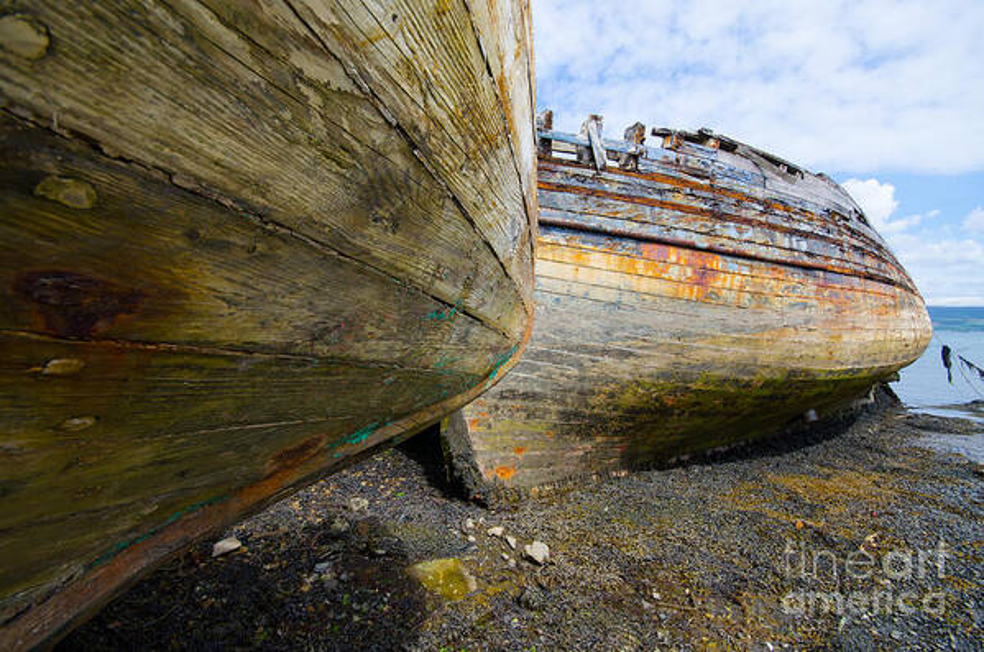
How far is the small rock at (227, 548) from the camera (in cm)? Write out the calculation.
Edges: (211, 551), (241, 541)
Real span ~ 19.1 cm
Span in the image = sqrt((241 - 211)**2 + (551 - 541)**2) = 32 px
Focal length ~ 460 px
Depth = focal length * real span / span in the image = 460 * 19.1 / 32 = 274.6 cm
